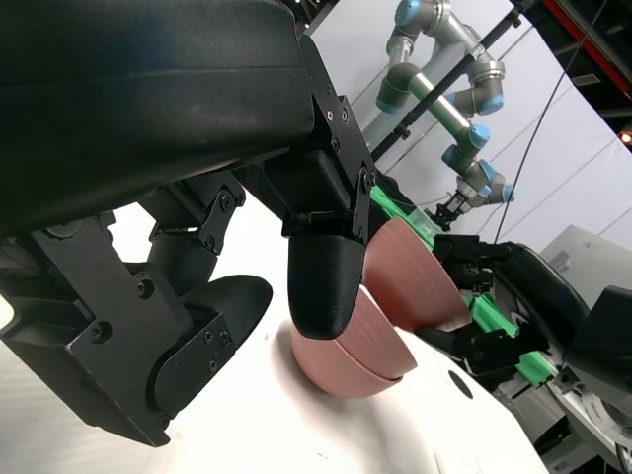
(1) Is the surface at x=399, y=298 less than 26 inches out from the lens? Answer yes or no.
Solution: Yes
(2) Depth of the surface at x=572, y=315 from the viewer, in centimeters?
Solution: 26 centimeters
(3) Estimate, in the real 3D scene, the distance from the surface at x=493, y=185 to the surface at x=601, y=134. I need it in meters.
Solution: 1.10 meters
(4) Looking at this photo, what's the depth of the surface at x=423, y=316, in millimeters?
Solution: 325 millimeters
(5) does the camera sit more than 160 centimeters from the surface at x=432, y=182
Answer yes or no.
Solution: Yes
